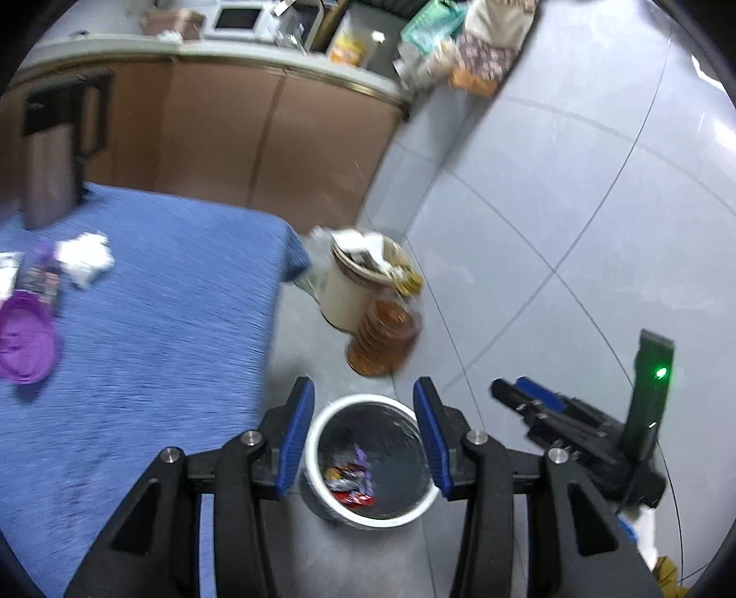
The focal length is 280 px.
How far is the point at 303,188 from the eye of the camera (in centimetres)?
100.1

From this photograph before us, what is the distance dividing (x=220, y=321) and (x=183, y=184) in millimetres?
993

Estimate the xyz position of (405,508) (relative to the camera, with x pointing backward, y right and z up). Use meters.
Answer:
(-0.388, 0.070, -0.337)

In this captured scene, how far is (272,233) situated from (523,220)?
47.6cm

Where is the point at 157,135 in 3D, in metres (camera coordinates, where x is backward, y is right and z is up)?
(-0.693, -0.780, 0.654)

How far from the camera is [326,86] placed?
2.410 ft

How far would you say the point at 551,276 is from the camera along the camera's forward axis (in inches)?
16.40

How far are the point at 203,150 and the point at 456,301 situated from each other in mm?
1020

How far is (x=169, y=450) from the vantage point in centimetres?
6.1

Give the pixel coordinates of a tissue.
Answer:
(88, 257)

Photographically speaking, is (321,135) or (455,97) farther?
(321,135)

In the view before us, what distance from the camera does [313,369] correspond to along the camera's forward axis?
2.669 feet

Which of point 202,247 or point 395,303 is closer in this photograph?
point 202,247

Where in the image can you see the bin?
(317, 427)

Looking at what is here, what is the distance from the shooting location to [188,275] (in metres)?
0.280

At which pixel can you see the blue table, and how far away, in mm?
(175, 312), 239 mm

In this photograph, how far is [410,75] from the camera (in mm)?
620

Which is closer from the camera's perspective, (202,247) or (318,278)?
(202,247)

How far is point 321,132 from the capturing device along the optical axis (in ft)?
2.808

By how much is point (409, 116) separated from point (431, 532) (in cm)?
124.0
